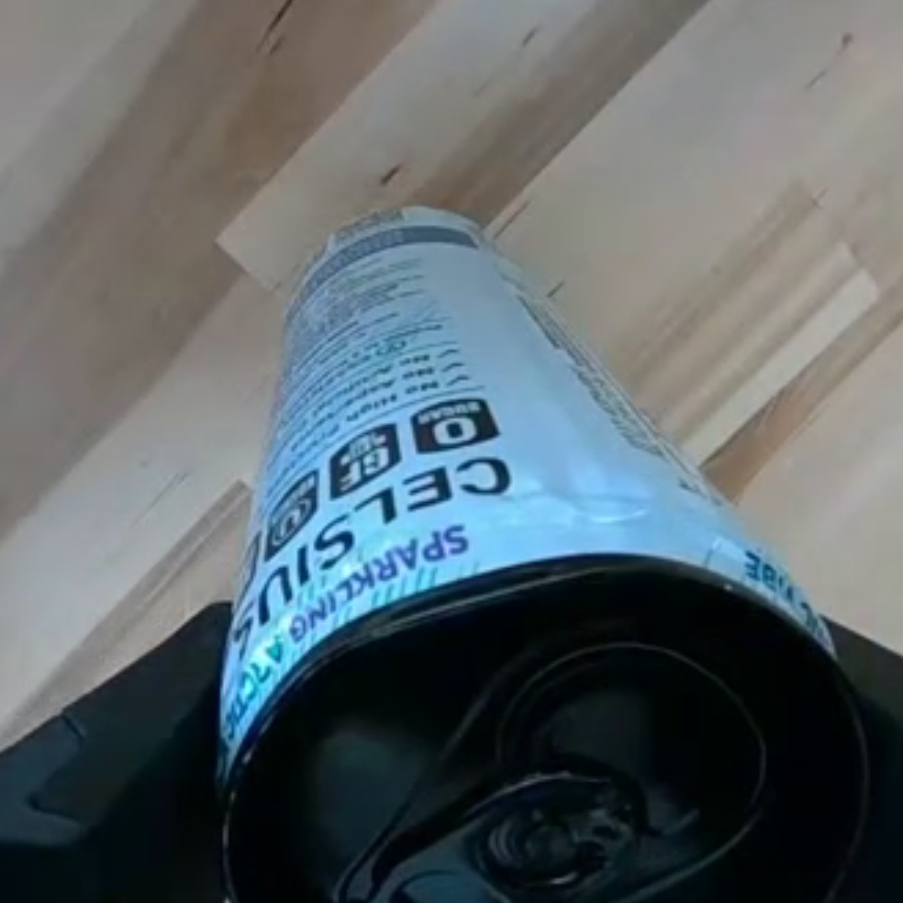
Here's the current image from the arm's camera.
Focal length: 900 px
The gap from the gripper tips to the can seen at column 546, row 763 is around four centimetres.
